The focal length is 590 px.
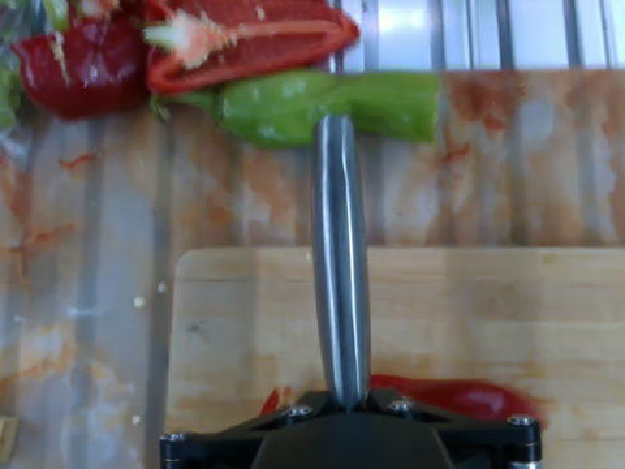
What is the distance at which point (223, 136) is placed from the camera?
13.73 inches

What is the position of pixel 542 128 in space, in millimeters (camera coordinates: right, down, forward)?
(133, -61, 333)

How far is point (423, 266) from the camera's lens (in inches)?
12.12

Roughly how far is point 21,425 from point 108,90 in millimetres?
185

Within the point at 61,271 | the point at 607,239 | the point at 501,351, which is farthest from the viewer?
the point at 61,271

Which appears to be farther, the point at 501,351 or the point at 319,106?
the point at 319,106

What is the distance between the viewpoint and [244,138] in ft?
1.086

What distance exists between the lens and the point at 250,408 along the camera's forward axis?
300 millimetres

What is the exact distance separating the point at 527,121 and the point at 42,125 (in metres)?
0.283

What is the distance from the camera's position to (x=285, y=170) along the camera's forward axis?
13.45 inches

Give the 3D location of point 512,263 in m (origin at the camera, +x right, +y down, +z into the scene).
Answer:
(0.105, 0.015, 0.304)

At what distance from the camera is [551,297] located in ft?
0.980

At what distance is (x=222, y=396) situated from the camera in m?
0.303

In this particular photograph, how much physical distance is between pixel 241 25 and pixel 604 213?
0.227 meters

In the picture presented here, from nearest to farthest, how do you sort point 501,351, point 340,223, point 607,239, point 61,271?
point 340,223 < point 501,351 < point 607,239 < point 61,271

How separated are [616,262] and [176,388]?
23.8 centimetres

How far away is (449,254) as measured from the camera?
1.011 ft

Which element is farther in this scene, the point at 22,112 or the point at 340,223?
the point at 22,112

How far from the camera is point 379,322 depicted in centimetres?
30.3

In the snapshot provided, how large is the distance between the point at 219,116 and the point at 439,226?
136 millimetres

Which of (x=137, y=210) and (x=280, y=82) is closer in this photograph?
(x=280, y=82)

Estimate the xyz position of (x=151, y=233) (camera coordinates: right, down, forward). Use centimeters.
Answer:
(-9.1, 0.0, 34.1)

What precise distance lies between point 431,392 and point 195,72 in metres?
0.203
